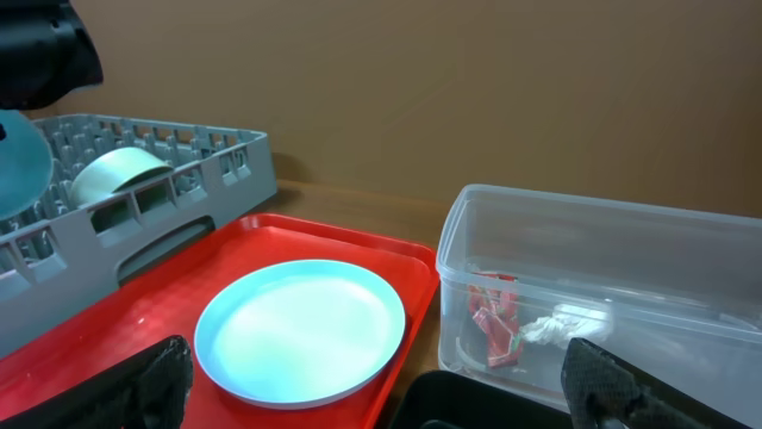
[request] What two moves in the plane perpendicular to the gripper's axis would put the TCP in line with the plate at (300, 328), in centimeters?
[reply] left: 7.3 centimeters, down: 17.6 centimeters
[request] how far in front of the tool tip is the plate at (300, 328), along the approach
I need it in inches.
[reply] approx. 8.3 inches
